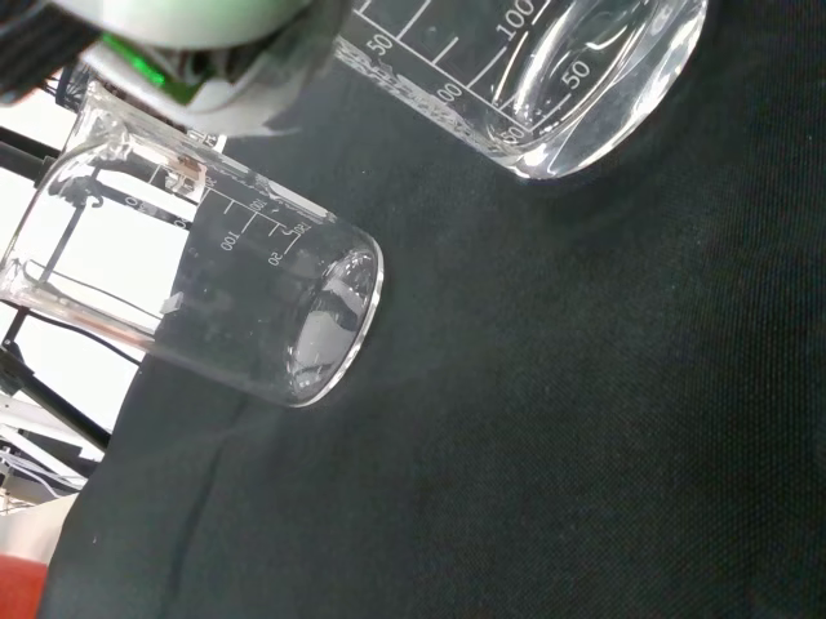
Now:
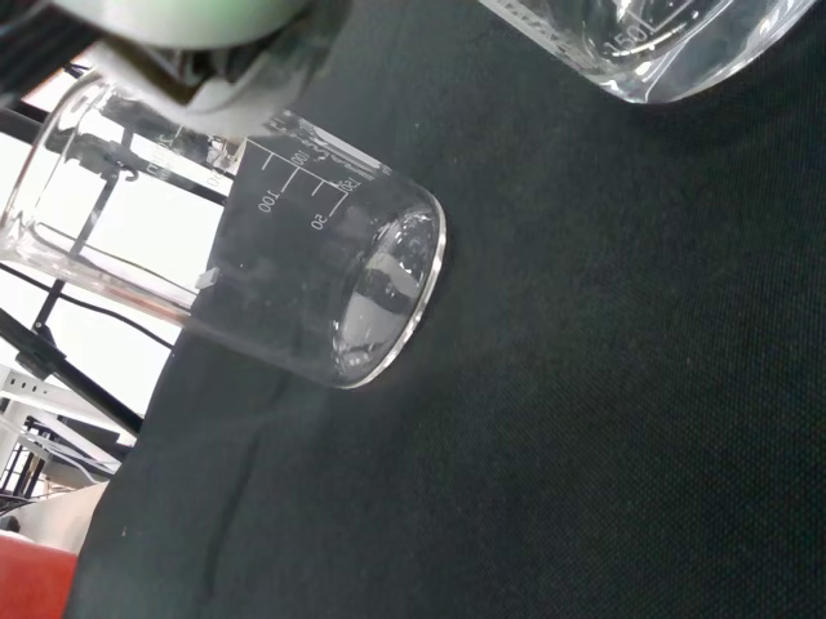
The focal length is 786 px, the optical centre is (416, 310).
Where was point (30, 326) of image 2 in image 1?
[0, 344]
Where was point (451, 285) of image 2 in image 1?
[386, 318]
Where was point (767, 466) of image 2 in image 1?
[592, 468]
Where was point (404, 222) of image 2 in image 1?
[348, 261]
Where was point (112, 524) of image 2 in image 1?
[82, 533]
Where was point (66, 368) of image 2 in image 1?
[34, 384]
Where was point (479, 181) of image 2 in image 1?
[411, 229]
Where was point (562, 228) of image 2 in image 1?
[470, 277]
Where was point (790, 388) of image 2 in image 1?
[610, 411]
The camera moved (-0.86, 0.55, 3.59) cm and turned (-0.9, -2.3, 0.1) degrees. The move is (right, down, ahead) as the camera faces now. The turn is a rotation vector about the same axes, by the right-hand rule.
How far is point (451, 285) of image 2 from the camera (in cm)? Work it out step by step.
Match in image 1: (386, 318)
Lens distortion: small
Without the rotation = (386, 318) rotated by (0.9, 2.3, -0.1) degrees = (418, 306)
Shift in x = 418 - 451 = -33 px
Pixels from centre = 418 - 416 = 2 px
Depth = (focal length · move right - pixels from centre · move ahead) / shift = (786 · (-0.86) - 2 · 3.59) / (-33) = (-675.96 - 7.18) / (-33) = -683.14 / (-33) = 20.7 cm
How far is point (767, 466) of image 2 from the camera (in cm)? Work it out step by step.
Match in image 1: (592, 468)
Lens distortion: small
Without the rotation = (592, 468) rotated by (0.9, 2.3, -0.1) degrees = (625, 456)
Shift in x = 625 - 767 = -142 px
Pixels from centre = 625 - 416 = 209 px
Depth = (focal length · move right - pixels from centre · move ahead) / shift = (786 · (-0.86) - 209 · 3.59) / (-142) = (-675.96 - 750.31) / (-142) = -1426.27 / (-142) = 10.0 cm
